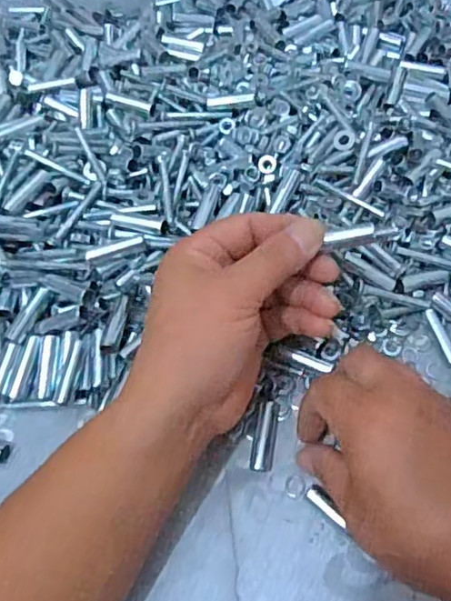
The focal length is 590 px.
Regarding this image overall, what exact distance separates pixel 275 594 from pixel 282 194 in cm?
23.3

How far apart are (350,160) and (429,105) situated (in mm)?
103

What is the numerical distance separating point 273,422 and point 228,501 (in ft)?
0.17

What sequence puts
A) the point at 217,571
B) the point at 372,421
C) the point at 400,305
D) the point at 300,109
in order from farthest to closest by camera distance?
the point at 300,109 → the point at 400,305 → the point at 217,571 → the point at 372,421

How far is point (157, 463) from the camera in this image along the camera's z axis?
29.8 cm

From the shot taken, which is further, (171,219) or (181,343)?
(171,219)

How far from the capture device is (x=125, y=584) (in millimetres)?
315

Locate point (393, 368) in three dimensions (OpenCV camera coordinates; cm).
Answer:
(9.4, 3.7, 32.8)

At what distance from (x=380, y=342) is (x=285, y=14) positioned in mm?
319

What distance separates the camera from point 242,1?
0.55 meters

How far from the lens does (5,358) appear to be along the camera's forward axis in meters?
0.41

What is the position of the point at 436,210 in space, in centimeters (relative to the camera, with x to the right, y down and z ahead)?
(14.9, -6.3, 39.6)

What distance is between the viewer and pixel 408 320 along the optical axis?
0.40 meters

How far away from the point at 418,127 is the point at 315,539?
29.3cm

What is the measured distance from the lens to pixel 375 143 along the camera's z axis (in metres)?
0.41

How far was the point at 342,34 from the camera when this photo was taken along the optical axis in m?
0.48

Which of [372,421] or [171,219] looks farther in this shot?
[171,219]

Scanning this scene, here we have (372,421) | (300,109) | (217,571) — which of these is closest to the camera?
(372,421)

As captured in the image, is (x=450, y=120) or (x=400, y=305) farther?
(x=450, y=120)

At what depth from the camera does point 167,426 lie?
0.29 meters

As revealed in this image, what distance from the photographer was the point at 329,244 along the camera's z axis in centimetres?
31.6

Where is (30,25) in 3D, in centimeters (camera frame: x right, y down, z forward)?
(-19.1, -27.0, 56.6)

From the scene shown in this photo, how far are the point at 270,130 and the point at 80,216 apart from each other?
153 millimetres
